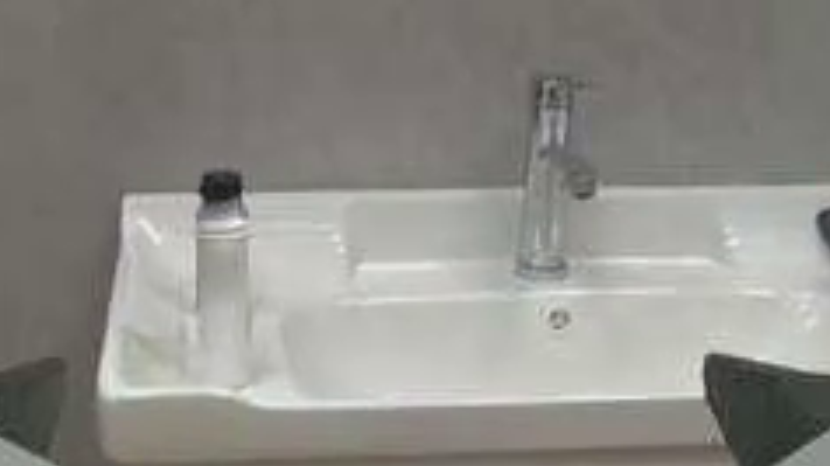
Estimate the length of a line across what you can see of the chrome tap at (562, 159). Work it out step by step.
Physical size ≈ 19.1 cm
Endpoints: (550, 278), (571, 79)
Size in the image = √((571 − 550)² + (278 − 79)²) = 200 px
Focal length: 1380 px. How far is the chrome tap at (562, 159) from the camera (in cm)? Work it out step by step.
Distance from the camera = focal length × physical size ÷ size in the image = 1380 × 19.1 ÷ 200 = 131.8 cm
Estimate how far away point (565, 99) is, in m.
1.25
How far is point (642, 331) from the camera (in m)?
1.25
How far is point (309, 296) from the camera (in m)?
1.23
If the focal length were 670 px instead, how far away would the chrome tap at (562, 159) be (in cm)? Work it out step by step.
Distance from the camera = focal length × physical size ÷ size in the image = 670 × 19.1 ÷ 200 = 64.0 cm
